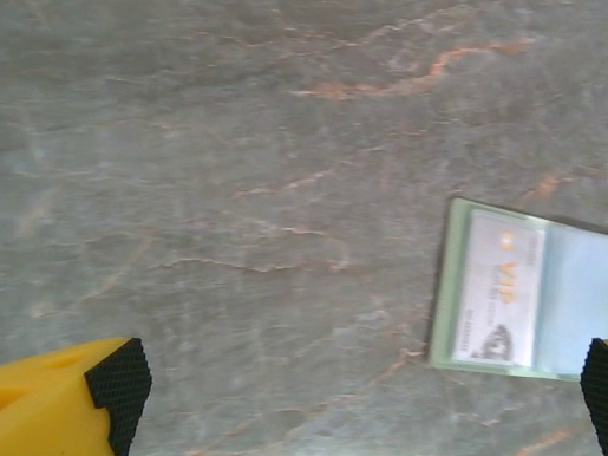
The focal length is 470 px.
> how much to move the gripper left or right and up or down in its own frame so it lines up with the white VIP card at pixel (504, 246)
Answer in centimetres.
Right by 9.0 centimetres; down by 9.3 centimetres.
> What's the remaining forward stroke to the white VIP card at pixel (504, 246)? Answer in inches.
7.4 inches.
